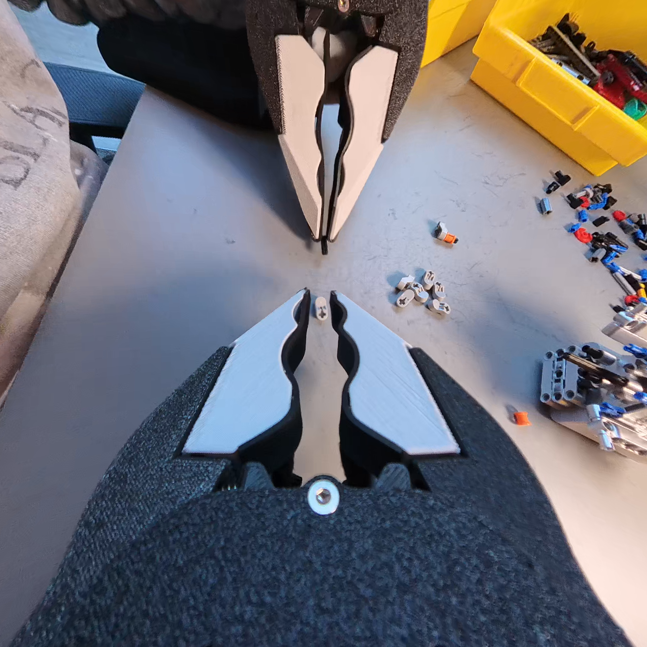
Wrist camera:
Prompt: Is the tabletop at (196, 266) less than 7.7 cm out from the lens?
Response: no

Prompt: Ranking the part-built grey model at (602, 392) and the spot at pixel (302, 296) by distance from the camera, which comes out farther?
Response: the part-built grey model at (602, 392)

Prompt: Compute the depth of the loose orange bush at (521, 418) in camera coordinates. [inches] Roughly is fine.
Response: 7 in

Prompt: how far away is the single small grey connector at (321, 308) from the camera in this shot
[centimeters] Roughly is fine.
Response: 18 cm

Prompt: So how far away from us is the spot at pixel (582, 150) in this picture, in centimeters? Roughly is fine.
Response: 29 cm

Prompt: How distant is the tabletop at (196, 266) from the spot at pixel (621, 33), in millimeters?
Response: 659 mm

